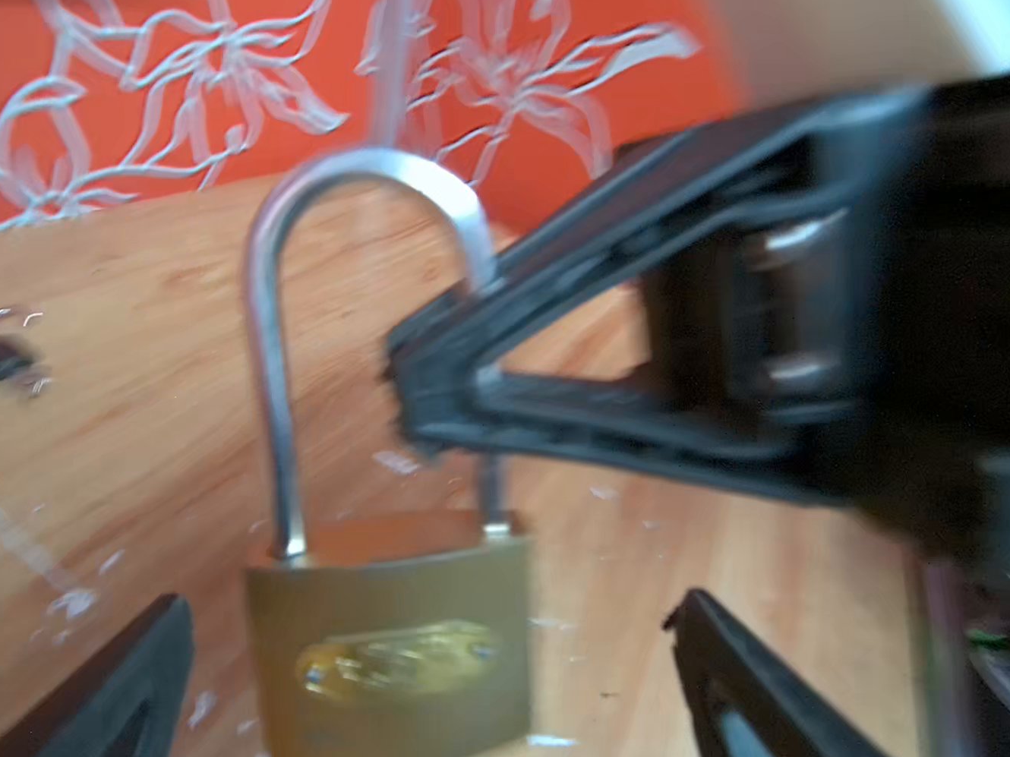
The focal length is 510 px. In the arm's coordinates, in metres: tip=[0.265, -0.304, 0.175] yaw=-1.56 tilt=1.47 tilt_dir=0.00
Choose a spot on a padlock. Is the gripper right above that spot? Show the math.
Padlock: pixel (389, 611)
Going straight down, the gripper lands at: (424, 623)
Error right in the picture ≈ -0.007 m
Error up in the picture ≈ 0.002 m
Picture right, in the arm's axes = (cos(yaw), sin(yaw)) = (cos(-1.56), sin(-1.56)) = (0.011, -1.000)
Picture up, in the arm's axes = (-sin(yaw), cos(yaw)) = (1.000, 0.011)
Move = error right · picture right + error up · picture up = -0.007 · (0.011, -1.000) + 0.002 · (1.000, 0.011) = (0.002, 0.007) m
Goal = tip + move = (0.265, -0.304) + (0.002, 0.007) = (0.267, -0.297) m
Length of the move = √(0.002² + 0.007²) = 0.007 m
Lined up (within 0.02 m)? 0.007 < 0.02, so yes
